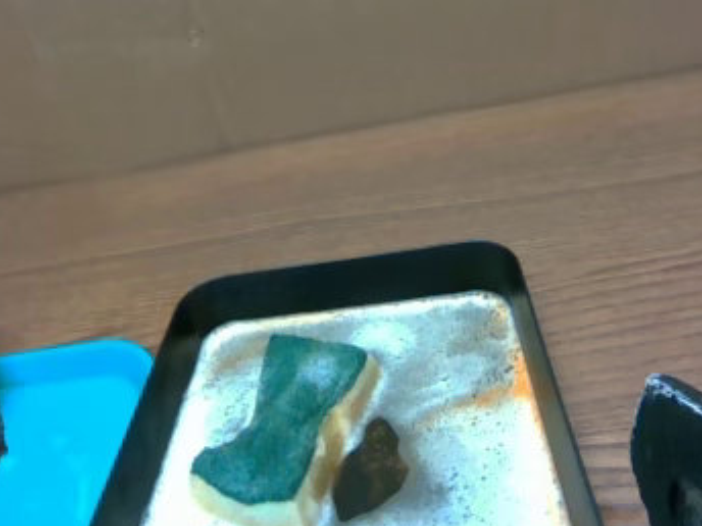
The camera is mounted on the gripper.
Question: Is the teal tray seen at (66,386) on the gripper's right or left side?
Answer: left

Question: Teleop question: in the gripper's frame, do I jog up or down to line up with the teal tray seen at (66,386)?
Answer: down

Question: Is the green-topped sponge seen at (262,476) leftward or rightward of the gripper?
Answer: left

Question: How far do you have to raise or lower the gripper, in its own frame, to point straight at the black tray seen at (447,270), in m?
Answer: down by 0.132 meters

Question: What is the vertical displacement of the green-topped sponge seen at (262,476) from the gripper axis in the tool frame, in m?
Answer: down by 0.153 meters

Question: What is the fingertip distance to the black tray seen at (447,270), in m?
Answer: about 0.281 meters

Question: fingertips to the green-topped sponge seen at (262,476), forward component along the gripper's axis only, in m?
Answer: about 0.118 meters

